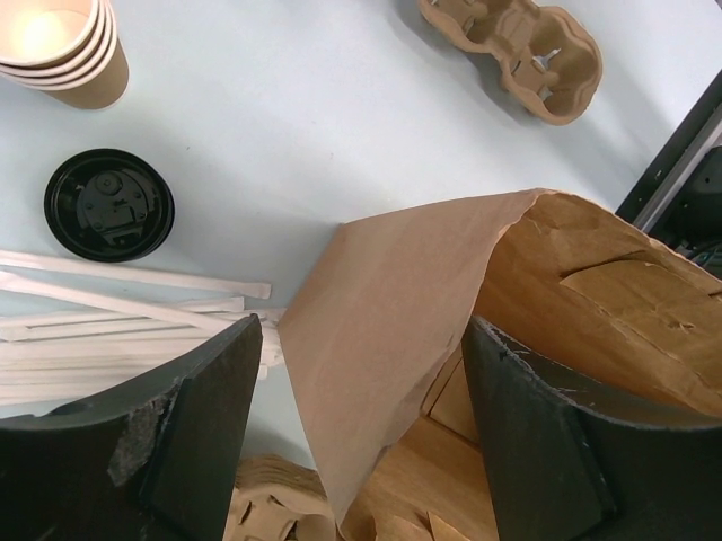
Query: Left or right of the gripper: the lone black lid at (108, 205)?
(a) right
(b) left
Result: (b) left
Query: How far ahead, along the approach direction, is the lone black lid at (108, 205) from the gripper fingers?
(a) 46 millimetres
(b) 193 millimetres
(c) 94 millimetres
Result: (b) 193 millimetres
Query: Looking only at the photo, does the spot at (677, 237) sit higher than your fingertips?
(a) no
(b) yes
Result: (b) yes
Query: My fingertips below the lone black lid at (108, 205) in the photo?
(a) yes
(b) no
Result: (a) yes
